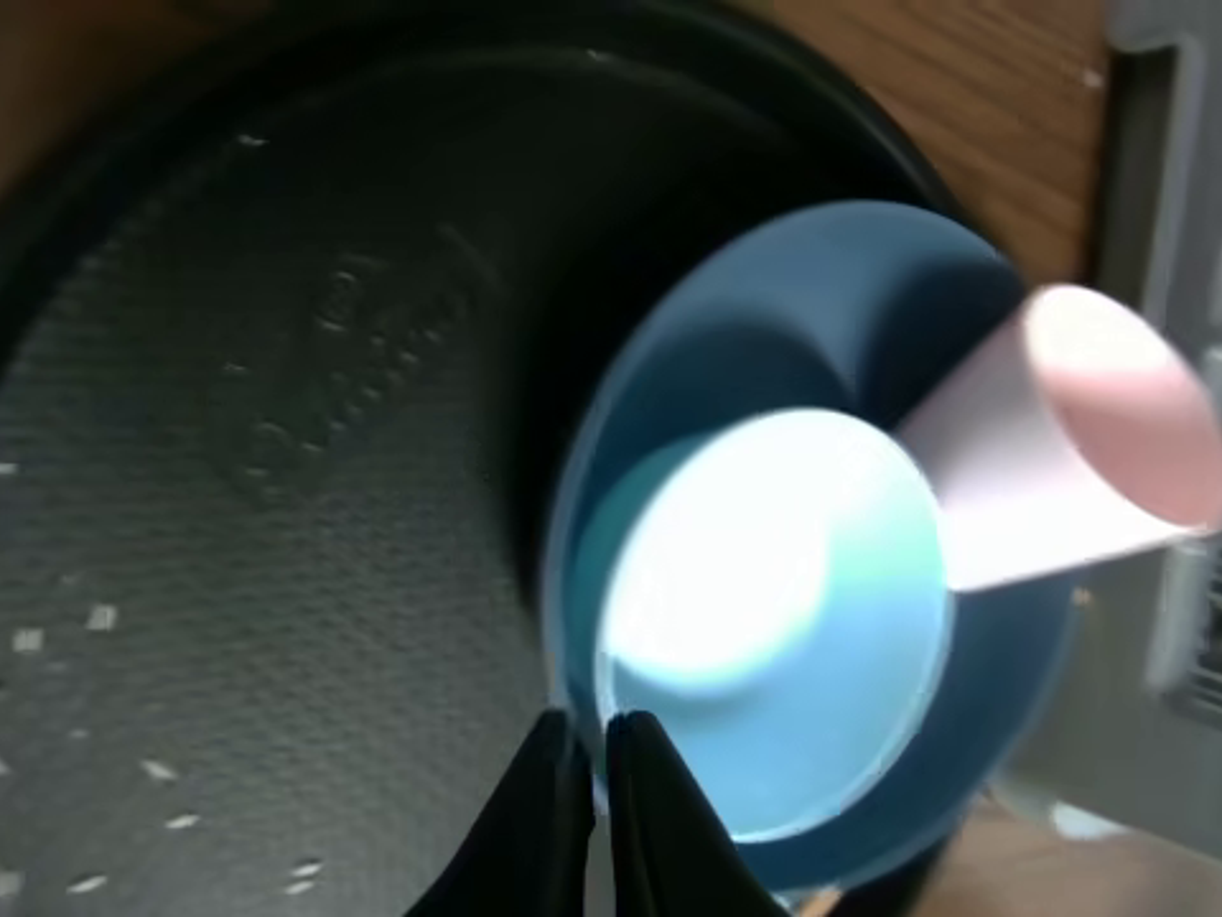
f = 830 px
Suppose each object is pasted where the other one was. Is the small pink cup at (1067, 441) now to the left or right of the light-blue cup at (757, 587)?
Left
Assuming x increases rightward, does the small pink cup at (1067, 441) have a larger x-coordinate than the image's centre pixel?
Yes
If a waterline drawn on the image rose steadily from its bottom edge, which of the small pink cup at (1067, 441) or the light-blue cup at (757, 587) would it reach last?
The small pink cup
